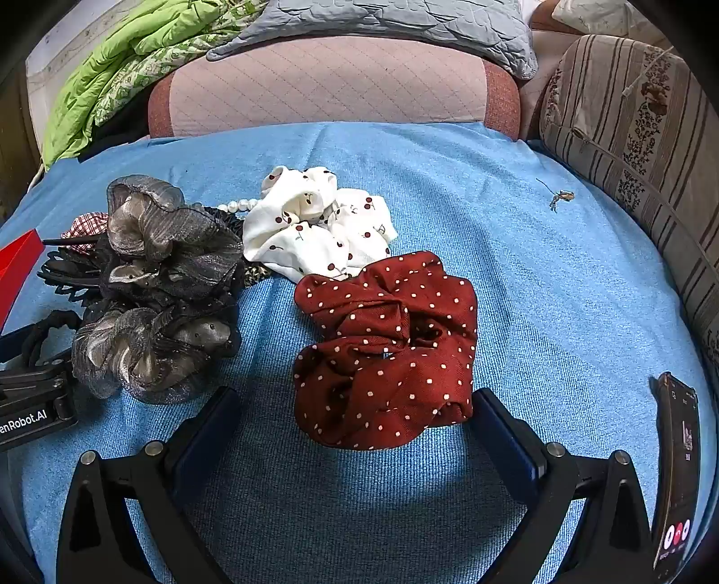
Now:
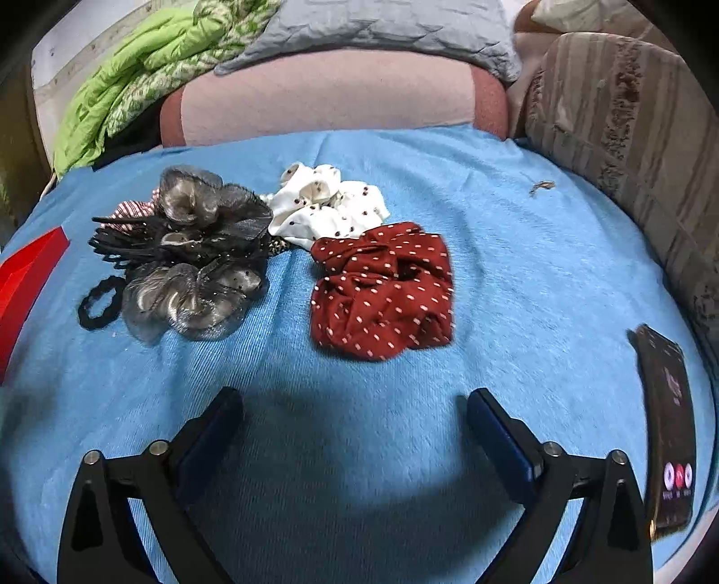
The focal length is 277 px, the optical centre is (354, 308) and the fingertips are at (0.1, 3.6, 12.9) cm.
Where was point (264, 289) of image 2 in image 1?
[235, 344]
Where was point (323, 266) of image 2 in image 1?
[311, 318]
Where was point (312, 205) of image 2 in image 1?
[299, 223]
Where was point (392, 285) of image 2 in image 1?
[403, 361]
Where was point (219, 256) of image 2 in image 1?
[175, 303]
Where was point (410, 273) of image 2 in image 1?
[426, 332]
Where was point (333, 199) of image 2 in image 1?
[328, 211]
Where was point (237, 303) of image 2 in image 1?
[199, 365]
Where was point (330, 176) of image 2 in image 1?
[324, 183]
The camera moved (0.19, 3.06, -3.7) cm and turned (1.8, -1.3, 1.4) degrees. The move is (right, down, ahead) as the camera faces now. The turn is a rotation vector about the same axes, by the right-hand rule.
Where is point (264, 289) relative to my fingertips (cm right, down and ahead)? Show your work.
Same point in image 1: (235, 344)
Lens distortion: small
With the camera's turn undone = (235, 344) rotated by (-1.8, 1.3, -1.4) degrees = (243, 355)
Shift in y = 355 − 289 = 66 px
Pixels from centre = 355 − 308 = 47 px
Depth = (focal length × move down − pixels from centre × move ahead) ÷ shift = (277 × 3.06 − 47 × (-3.7)) ÷ 66 = (847.62 − (-173.9)) ÷ 66 = 1021.52 ÷ 66 = 15.5 cm
Right of the camera ≈ -5.3 cm
Down from the camera ≈ -1.1 cm
Offset = (right, down, depth) − fingertips = (-5.3, -1.1, 15.5) − (0.1, 3.6, 12.9) = (-5.4, -4.7, 2.6) cm
Would the fingertips close on that exact spot? no
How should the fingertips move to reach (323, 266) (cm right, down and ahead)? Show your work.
Same point in image 1: (311, 318)
Lens distortion: small
With the camera's turn undone = (311, 318) rotated by (-1.8, 1.3, -1.4) degrees = (318, 328)
Shift in y = 328 − 266 = 62 px
Pixels from centre = 328 − 308 = 20 px
Depth = (focal length × move down − pixels from centre × move ahead) ÷ shift = (277 × 3.06 − 20 × (-3.7)) ÷ 62 = (847.62 − (-74)) ÷ 62 = 921.62 ÷ 62 = 14.9 cm
Right of the camera = (x − centre x) × depth ÷ focal length = (323 − 354) × 14.9 ÷ 277 = -1.7 cm
Down from the camera = (y − centre y) × depth ÷ focal length = (266 − 308) × 14.9 ÷ 277 = -2.3 cm
Offset = (right, down, depth) − fingertips = (-1.7, -2.3, 14.9) − (0.1, 3.6, 12.9) = (-1.8, -5.9, 2.0) cm
Would the fingertips close on that exact spot? no
